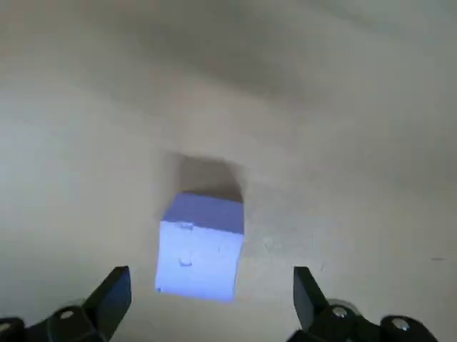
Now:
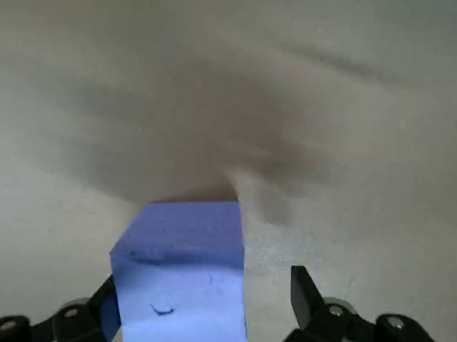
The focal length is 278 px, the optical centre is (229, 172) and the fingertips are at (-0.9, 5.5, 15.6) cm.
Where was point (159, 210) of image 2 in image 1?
[190, 198]
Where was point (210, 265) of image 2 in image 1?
[219, 240]
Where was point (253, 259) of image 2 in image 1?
[249, 244]
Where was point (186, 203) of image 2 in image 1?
[208, 197]
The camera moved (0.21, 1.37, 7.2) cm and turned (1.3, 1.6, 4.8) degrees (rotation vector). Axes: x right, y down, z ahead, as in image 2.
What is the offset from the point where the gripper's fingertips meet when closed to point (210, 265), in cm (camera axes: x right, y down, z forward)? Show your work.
Match in image 1: (219, 240)
Lens distortion: small, but the point shifts too little to triangulate reliably
Depth by eye ≈ 11.2 cm
Right of the camera = (x - centre x) · depth / focal length = (210 - 229) · 11.2 / 278 = -0.8 cm
Down from the camera = (y - centre y) · depth / focal length = (265 - 172) · 11.2 / 278 = 3.7 cm
Offset = (right, down, depth) - fingertips = (-0.8, 3.7, 11.2) - (-0.9, 5.5, 15.6) = (0.1, -1.8, -4.4) cm
Between the fingers? no
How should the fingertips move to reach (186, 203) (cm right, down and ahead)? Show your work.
Match in image 1: (208, 197)
Lens distortion: small, but the point shifts too little to triangulate reliably
Depth by eye ≈ 17.7 cm
Right of the camera = (x - centre x) · depth / focal length = (186 - 229) · 17.7 / 278 = -2.7 cm
Down from the camera = (y - centre y) · depth / focal length = (203 - 172) · 17.7 / 278 = 2.0 cm
Offset = (right, down, depth) - fingertips = (-2.7, 2.0, 17.7) - (-0.9, 5.5, 15.6) = (-1.8, -3.5, 2.1) cm
Between the fingers? no
